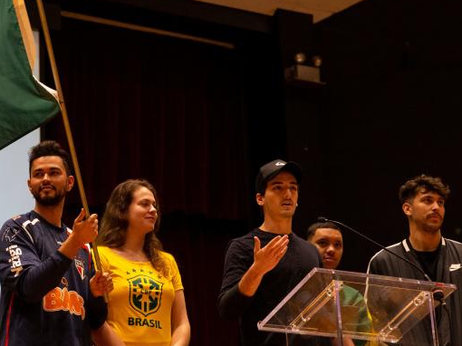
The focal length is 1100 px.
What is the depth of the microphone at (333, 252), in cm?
332.2
